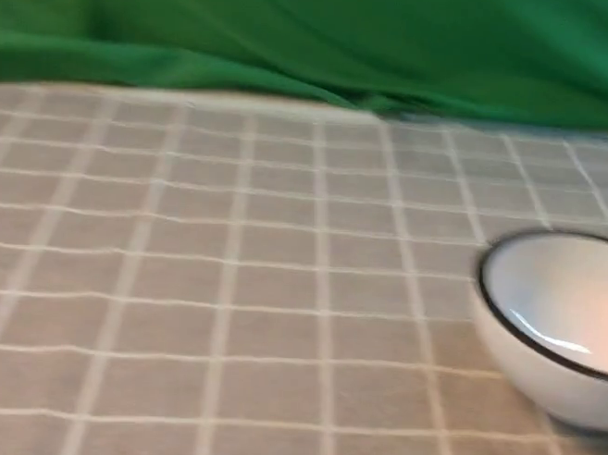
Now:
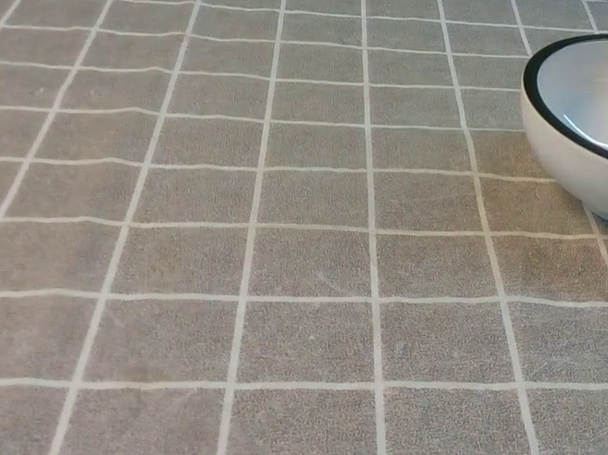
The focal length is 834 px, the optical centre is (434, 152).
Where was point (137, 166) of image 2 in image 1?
[93, 355]
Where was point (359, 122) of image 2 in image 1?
[316, 309]
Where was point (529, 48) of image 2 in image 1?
[479, 235]
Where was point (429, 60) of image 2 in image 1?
[384, 245]
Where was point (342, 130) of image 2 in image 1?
[299, 318]
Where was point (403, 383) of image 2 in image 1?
out of view
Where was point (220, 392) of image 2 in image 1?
out of view
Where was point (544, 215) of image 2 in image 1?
[496, 410]
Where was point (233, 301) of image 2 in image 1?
out of view
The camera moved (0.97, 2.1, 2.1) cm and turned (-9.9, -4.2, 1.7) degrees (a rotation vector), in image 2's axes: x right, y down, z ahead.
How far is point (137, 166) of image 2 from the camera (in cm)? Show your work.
In image 1: (93, 355)
Lens distortion: small
Without the rotation = (93, 355) rotated by (9.9, 4.2, -1.7) degrees = (174, 212)
Parallax in y = 212 - 166 = 46 px
Pixels from centre = 212 - 152 = 60 px
Depth = (focal length * move down - pixels from centre * move ahead) / parallax = (834 * 2.1 - 60 * 2.1) / 46 = (1751.4 - 126) / 46 = 1625.4 / 46 = 35.3 cm
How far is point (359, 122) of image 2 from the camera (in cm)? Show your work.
In image 1: (316, 309)
Lens distortion: small
Without the rotation = (316, 309) rotated by (9.9, 4.2, -1.7) degrees = (382, 165)
Parallax in y = 165 - 122 = 43 px
Pixels from centre = 165 - 152 = 13 px
Depth = (focal length * move down - pixels from centre * move ahead) / parallax = (834 * 2.1 - 13 * 2.1) / 43 = (1751.4 - 27.3) / 43 = 1724.1 / 43 = 40.1 cm
